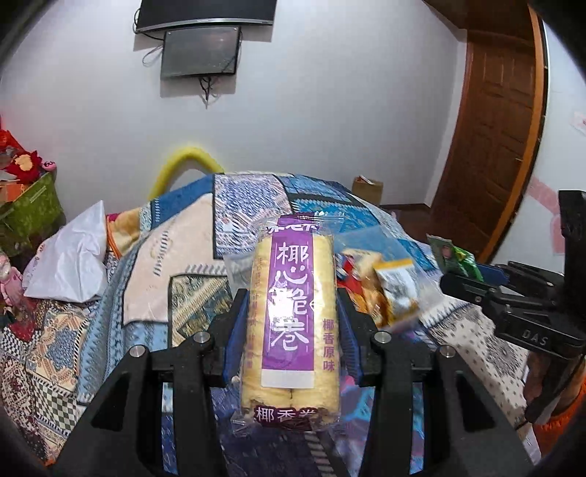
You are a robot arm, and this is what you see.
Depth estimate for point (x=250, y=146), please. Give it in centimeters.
121.6 centimeters
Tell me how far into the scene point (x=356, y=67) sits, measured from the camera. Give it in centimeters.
107.9 centimeters
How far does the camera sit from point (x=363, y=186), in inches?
51.2 inches
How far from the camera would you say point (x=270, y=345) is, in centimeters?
8.6 centimeters
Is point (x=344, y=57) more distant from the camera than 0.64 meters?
yes
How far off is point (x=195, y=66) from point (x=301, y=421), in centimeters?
124.3 centimeters
